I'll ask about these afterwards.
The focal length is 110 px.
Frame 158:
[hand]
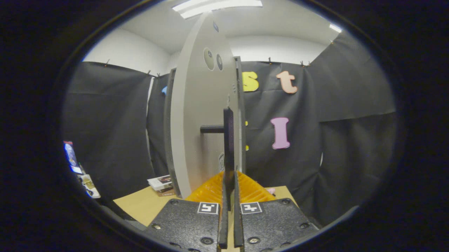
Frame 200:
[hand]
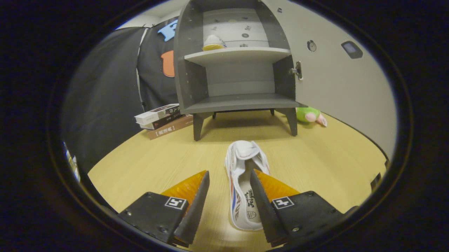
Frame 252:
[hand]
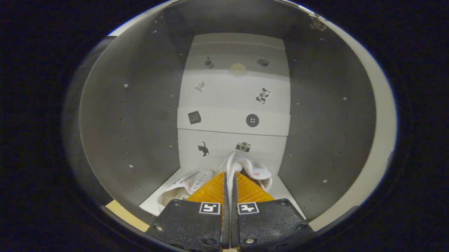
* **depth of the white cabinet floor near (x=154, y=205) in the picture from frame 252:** 15cm
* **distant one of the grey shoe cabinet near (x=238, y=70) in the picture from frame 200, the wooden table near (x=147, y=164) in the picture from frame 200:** the grey shoe cabinet
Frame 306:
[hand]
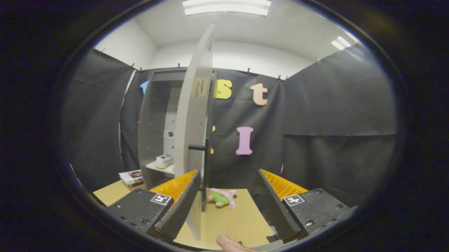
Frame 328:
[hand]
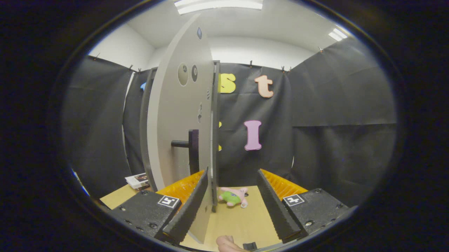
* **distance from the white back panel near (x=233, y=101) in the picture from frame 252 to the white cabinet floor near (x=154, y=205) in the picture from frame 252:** 37cm
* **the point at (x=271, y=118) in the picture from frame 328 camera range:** 106cm
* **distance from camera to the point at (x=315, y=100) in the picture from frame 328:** 70cm
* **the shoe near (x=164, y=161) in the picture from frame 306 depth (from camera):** 55cm
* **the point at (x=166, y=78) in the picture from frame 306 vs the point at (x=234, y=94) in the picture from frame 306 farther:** the point at (x=234, y=94) in the picture from frame 306
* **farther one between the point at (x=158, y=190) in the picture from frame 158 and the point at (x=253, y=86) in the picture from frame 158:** the point at (x=253, y=86) in the picture from frame 158
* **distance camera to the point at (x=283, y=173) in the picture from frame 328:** 107cm
